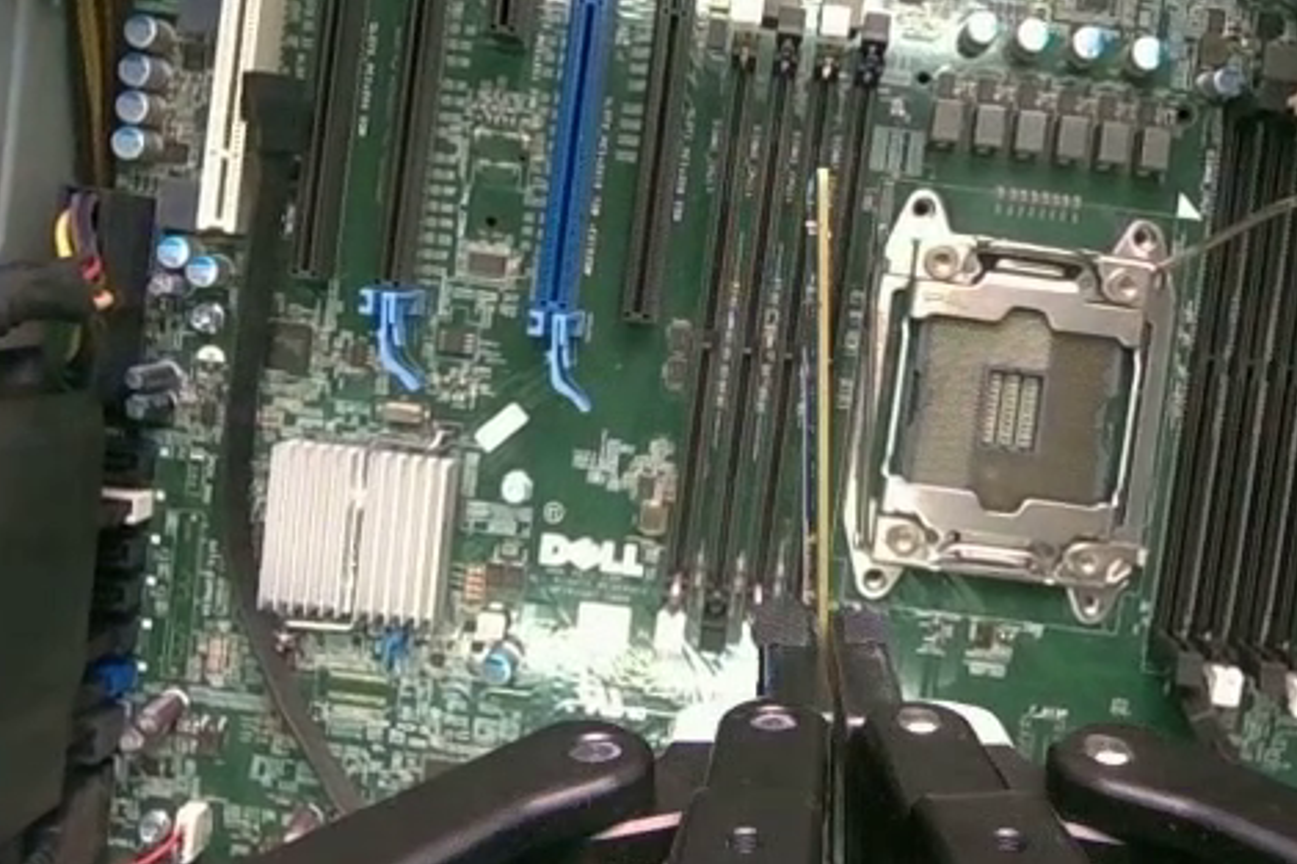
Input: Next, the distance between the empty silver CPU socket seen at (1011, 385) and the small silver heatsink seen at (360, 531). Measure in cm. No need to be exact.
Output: 17 centimetres
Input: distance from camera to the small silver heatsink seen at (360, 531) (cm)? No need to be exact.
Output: 27 centimetres
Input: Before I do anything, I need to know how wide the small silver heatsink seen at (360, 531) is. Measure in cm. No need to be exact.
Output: 5 centimetres
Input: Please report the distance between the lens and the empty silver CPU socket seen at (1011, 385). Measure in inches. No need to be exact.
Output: 11 inches
